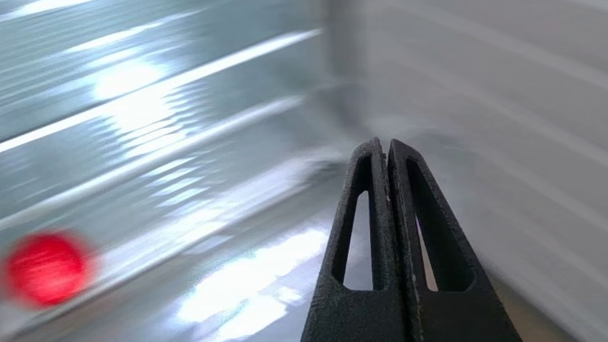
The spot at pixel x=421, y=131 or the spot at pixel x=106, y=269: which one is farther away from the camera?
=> the spot at pixel x=106, y=269
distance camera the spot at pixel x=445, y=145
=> about 48.7 centimeters
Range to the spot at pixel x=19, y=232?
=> about 56.3 centimeters
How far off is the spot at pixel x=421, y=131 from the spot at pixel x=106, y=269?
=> about 43.5 centimeters
